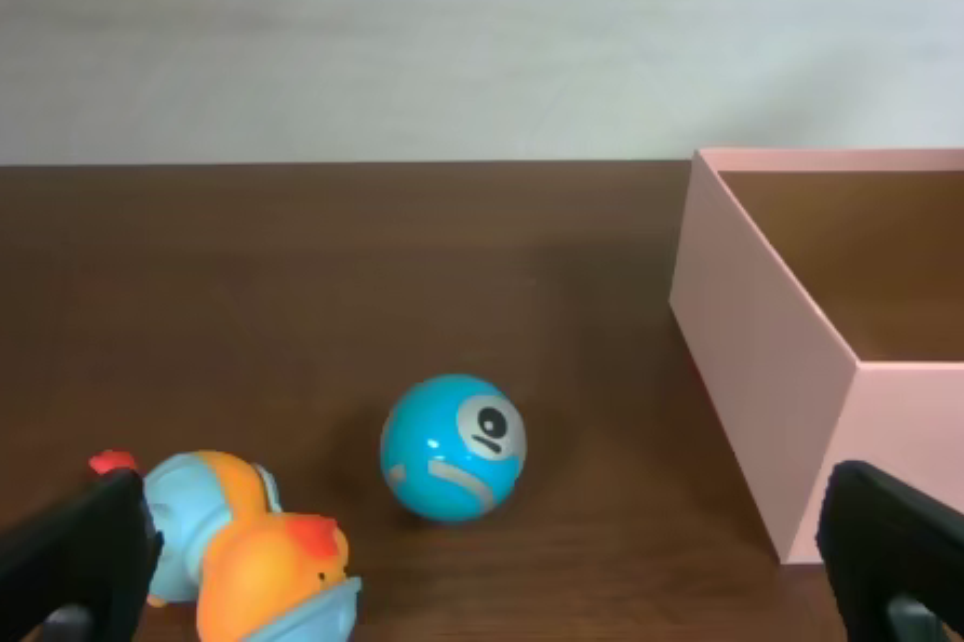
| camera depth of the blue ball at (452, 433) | 0.261 metres. |
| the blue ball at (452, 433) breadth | 0.056 metres. |
